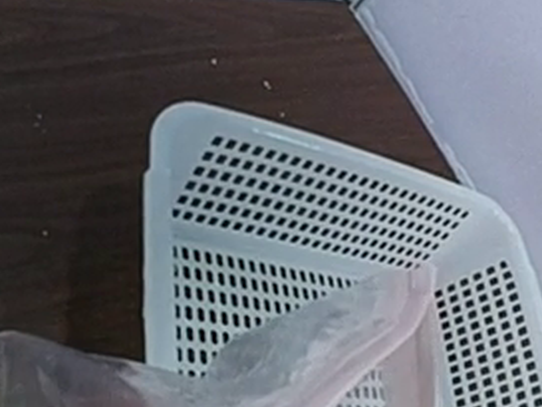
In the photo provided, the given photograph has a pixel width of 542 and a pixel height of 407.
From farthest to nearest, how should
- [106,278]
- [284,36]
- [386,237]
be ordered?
[284,36], [386,237], [106,278]

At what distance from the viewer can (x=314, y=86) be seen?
69.4 cm

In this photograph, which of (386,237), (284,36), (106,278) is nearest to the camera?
(106,278)

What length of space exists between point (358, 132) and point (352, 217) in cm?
18.6

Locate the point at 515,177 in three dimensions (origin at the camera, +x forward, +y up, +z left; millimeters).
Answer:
(765, 32, -293)

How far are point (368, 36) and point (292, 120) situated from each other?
0.235m

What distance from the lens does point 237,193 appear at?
0.479 meters

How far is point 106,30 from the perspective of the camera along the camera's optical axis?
56.9 centimetres

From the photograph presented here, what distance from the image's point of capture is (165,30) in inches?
24.07

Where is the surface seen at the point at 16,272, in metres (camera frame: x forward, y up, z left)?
(0.407, -0.044, 0.164)

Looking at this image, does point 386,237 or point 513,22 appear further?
point 513,22

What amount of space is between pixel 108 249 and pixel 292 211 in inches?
5.63

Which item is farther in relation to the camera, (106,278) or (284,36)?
(284,36)

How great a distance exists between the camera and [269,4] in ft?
2.405

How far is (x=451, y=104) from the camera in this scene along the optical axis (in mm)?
812

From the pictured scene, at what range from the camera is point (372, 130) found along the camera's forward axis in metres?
0.709

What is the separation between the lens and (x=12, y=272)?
40.6 centimetres

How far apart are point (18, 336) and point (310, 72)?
0.438m

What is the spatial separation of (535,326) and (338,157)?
22.0 cm

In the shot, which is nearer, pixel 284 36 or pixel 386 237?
pixel 386 237

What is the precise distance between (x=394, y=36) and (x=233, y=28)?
276 millimetres

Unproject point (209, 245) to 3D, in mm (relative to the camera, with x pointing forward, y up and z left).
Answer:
(500, -31, 46)

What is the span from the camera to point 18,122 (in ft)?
1.539
